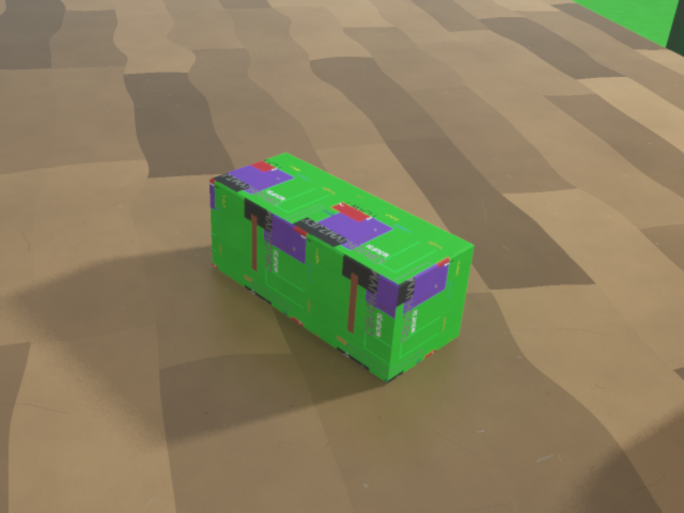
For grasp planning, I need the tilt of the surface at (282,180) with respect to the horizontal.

0°

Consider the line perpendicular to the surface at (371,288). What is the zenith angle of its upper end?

90°

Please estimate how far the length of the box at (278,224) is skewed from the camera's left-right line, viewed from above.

45°

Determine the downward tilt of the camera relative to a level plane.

32°

